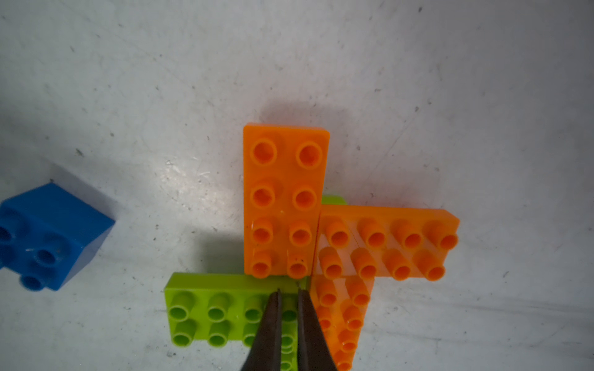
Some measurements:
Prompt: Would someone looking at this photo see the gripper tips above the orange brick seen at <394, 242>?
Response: No.

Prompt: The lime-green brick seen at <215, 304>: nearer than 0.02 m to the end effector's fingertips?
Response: No.

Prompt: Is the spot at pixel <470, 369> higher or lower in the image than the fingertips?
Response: Lower.

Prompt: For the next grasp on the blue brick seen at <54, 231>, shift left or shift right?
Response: left

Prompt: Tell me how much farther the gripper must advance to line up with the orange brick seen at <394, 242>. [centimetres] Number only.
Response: 1.2

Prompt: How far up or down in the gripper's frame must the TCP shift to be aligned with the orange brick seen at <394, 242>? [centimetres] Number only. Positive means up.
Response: 2.3

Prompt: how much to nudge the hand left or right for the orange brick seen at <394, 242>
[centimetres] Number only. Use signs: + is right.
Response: 4.6

